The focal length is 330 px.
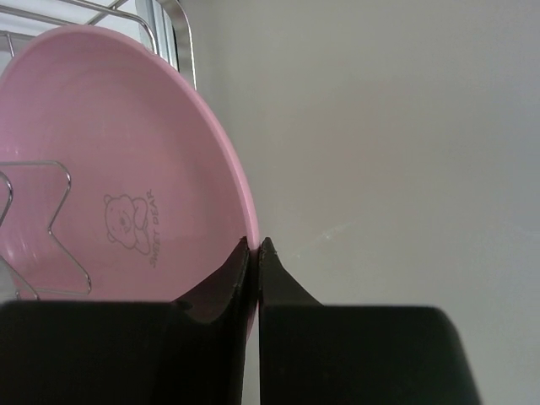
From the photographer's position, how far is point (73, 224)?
208mm

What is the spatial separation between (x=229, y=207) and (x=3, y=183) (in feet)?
0.514

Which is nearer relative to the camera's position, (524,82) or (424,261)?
(524,82)

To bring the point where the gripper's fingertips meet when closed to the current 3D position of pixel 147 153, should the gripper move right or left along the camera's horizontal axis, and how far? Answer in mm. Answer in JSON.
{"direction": "left", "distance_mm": 60}

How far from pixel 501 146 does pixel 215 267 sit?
249 millimetres

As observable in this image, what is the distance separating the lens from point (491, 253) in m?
0.289

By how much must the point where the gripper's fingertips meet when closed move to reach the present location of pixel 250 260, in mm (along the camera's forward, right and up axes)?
(-30, -1, -2)

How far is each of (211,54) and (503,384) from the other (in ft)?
1.521

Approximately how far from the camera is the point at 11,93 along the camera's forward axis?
7.04 inches

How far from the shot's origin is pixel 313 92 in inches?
13.22

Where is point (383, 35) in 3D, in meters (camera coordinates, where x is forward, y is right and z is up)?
(0.288, 0.099, 0.151)

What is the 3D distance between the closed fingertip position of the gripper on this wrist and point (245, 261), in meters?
0.038

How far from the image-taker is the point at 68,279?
216 mm

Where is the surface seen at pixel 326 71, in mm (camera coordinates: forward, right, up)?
(323, 55, 134)

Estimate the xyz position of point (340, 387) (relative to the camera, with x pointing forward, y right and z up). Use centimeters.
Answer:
(2.9, 0.6, -1.6)

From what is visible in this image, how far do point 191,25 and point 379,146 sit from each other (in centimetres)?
26.6

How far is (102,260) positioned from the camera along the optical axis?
204mm

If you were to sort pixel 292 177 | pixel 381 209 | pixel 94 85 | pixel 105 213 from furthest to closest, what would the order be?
pixel 292 177 → pixel 381 209 → pixel 105 213 → pixel 94 85

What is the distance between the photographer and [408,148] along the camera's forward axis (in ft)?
0.990

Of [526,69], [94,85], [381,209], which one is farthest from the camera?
[381,209]

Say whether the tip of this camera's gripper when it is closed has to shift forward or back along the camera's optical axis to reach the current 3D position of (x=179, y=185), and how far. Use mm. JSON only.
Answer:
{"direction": "forward", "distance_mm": 22}

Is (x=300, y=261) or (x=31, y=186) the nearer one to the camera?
(x=31, y=186)

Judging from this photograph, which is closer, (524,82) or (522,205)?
(524,82)

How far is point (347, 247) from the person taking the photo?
36.2cm

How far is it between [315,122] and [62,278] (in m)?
0.262

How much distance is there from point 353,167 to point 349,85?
0.079m

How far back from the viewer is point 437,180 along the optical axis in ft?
0.970
